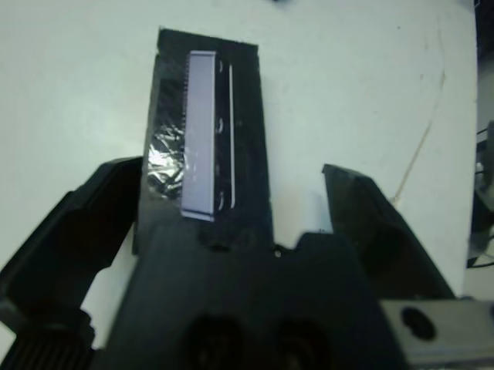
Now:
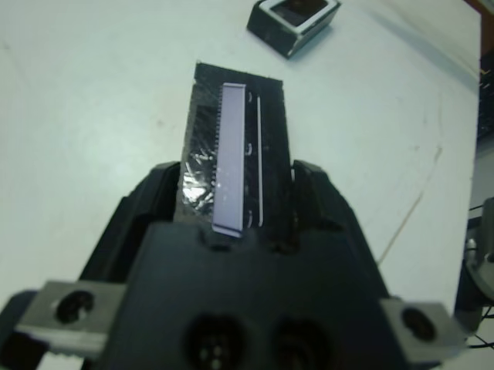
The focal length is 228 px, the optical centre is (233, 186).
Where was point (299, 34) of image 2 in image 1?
out of view
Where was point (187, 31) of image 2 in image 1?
out of view
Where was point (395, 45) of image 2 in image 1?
out of view
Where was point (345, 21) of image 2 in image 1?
out of view
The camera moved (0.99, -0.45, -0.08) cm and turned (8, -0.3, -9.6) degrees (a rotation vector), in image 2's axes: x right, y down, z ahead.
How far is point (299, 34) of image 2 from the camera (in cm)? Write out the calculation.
In image 1: out of view, so can't triangulate
Depth ≈ 19.1 cm
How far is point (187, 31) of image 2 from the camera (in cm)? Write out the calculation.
In image 1: out of view, so can't triangulate
Depth ≈ 19.2 cm
